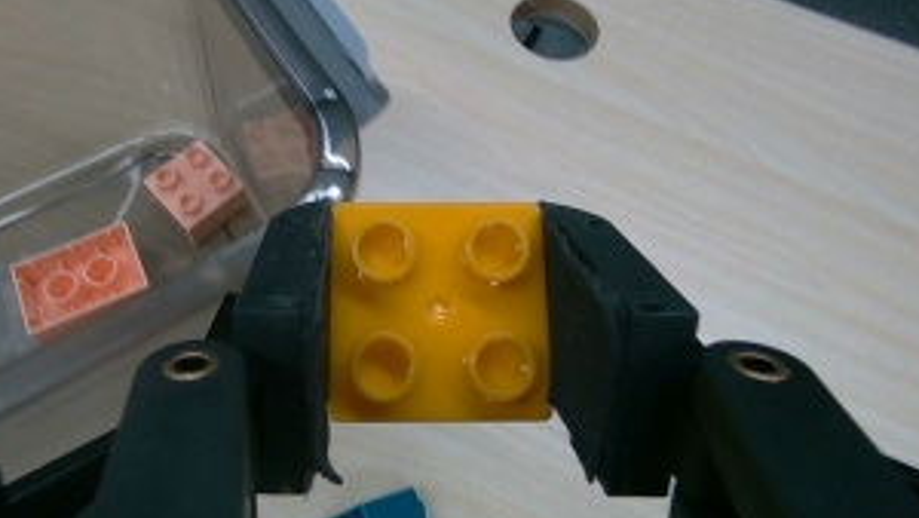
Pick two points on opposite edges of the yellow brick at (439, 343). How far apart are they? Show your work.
Real size ≈ 3.0 cm
Edges: (439, 206), (439, 418)
Size in pixels = 418 − 206 = 212 px
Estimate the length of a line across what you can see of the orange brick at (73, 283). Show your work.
Real size ≈ 4.7 cm
Edges: (20, 304), (137, 258)
Size in pixels = √((137 − 20)² + (304 − 258)²) = 126 px
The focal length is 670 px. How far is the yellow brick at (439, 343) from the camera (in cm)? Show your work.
Distance from the camera = focal length × real size / size in pixels = 670 × 3.0 / 212 = 9.5 cm
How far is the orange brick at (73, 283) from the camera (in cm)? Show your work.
Distance from the camera = focal length × real size / size in pixels = 670 × 4.7 / 126 = 25.0 cm
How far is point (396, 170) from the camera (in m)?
0.325
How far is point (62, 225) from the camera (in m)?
0.302
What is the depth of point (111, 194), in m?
0.311
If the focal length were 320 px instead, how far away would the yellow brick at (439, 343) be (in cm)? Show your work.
Distance from the camera = focal length × real size / size in pixels = 320 × 3.0 / 212 = 4.5 cm
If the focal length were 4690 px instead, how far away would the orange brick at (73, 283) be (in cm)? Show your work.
Distance from the camera = focal length × real size / size in pixels = 4690 × 4.7 / 126 = 174.9 cm
